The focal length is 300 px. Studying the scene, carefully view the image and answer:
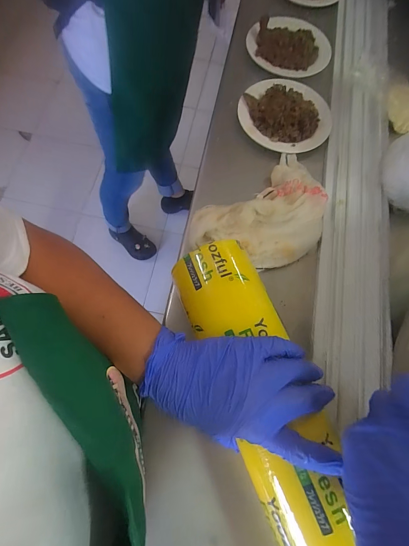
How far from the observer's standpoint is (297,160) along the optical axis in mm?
472

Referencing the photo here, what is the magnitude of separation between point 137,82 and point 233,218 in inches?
19.71

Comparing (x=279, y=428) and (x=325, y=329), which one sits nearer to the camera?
(x=279, y=428)

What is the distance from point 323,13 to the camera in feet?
2.130

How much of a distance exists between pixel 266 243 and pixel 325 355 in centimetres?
15.7

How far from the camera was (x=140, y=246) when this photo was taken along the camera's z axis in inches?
51.57

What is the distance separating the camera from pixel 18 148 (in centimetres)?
166.9

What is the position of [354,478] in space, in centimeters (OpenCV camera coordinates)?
(9.3, 12.8, 18.5)

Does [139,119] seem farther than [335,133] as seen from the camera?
Yes

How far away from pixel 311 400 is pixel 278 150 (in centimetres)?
37.2

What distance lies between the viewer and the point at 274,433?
23.0cm

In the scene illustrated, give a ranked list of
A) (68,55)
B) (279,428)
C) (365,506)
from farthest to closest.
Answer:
1. (68,55)
2. (279,428)
3. (365,506)

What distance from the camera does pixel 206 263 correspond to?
305 mm

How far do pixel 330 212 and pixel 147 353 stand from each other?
1.054 feet

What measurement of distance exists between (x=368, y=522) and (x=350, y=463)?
0.032 m

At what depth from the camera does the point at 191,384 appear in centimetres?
25.2

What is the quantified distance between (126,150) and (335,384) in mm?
877

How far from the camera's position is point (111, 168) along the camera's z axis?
3.135 feet

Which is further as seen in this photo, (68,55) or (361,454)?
(68,55)

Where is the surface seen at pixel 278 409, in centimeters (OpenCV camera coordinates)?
(5.8, 10.8, 23.5)

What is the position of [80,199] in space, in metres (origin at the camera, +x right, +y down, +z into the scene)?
(-0.764, -0.447, 1.853)

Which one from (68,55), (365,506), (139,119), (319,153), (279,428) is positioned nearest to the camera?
(365,506)

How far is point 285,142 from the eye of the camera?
18.67 inches
